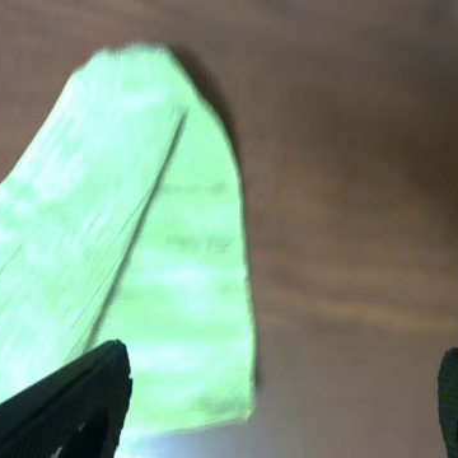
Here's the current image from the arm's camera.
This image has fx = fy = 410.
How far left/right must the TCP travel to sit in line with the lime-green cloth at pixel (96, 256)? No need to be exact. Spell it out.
Thirteen centimetres to the left
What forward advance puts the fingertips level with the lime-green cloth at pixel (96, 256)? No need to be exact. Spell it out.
Seventeen centimetres
